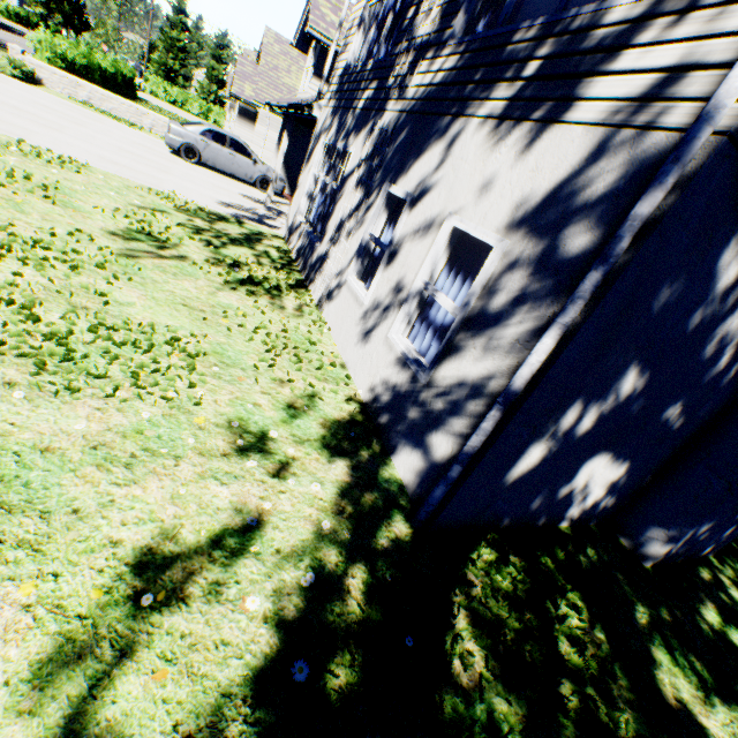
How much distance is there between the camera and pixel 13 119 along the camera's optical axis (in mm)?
9539

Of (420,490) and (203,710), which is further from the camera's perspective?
(420,490)

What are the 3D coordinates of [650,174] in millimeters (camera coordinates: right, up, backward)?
(1789, 1233, -2342)

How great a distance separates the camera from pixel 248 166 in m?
15.6

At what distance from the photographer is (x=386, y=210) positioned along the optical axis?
580 centimetres

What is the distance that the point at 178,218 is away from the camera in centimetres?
840

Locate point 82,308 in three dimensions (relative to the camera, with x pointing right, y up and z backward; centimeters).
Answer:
(-326, 69, -420)

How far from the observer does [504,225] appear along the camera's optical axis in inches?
132

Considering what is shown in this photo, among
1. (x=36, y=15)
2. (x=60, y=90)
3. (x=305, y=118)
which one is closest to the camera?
(x=305, y=118)

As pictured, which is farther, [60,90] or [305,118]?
[60,90]

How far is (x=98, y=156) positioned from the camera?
999 centimetres

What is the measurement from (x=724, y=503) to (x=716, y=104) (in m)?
4.13

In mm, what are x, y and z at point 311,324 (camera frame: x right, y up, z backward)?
(-1008, 784, -6520)

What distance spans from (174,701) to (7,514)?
149 centimetres

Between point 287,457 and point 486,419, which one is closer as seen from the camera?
point 486,419

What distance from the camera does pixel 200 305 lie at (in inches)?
213

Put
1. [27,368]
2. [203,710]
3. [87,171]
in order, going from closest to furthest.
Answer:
[203,710]
[27,368]
[87,171]

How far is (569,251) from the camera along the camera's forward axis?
2.75 meters

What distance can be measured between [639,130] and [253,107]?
86.3ft

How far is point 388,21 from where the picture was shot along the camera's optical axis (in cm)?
688

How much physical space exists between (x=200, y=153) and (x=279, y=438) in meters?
15.7

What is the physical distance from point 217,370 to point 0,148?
7.88m

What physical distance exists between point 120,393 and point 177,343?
1.21 m
